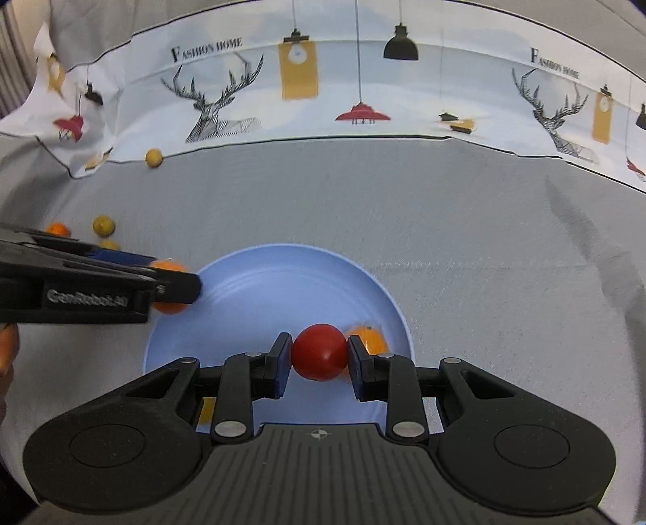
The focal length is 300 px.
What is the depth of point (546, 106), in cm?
37.6
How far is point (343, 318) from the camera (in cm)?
23.3
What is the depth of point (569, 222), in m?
0.269
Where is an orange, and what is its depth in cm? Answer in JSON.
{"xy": [178, 307], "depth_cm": 16.9}
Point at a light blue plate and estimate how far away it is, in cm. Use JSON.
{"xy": [259, 292], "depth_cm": 24.9}
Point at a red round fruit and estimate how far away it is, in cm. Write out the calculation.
Pixel: (319, 350)
Edges: (319, 324), (319, 381)
Apparent size = 381 − 324 = 57 px
Actual size ≈ 2.6 cm
Distance = focal length × actual size ÷ apparent size = 300 × 2.6 ÷ 57 = 13.7 cm
